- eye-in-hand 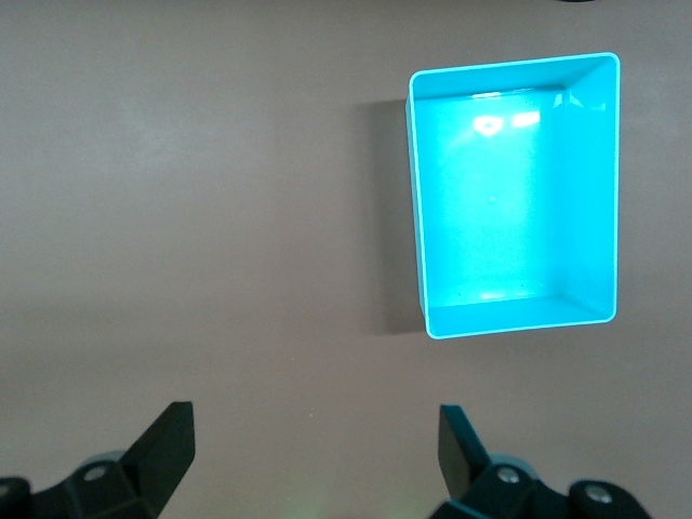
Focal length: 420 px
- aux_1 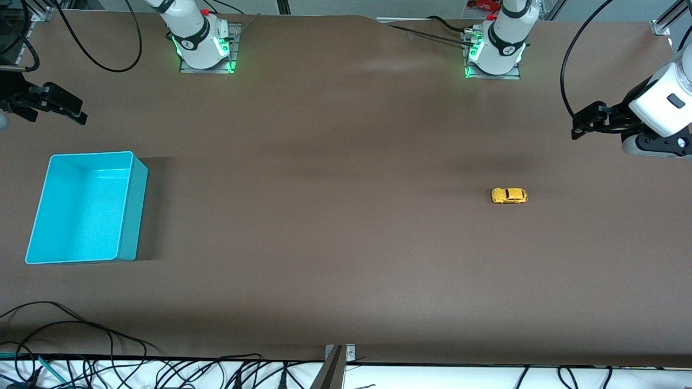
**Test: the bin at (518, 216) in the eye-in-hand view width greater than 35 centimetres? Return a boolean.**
False

